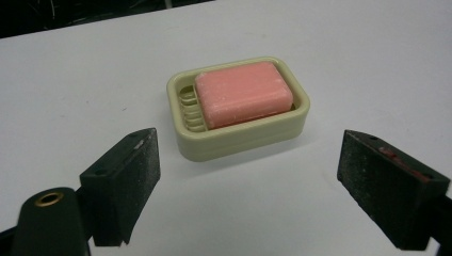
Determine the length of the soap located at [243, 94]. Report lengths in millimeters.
I'd say 75 mm.

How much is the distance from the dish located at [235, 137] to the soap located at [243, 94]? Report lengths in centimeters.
My estimate is 3.6 cm.

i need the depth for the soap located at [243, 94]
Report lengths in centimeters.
Its depth is about 19.3 cm.

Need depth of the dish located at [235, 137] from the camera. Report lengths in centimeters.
Looks like 19.2 cm.

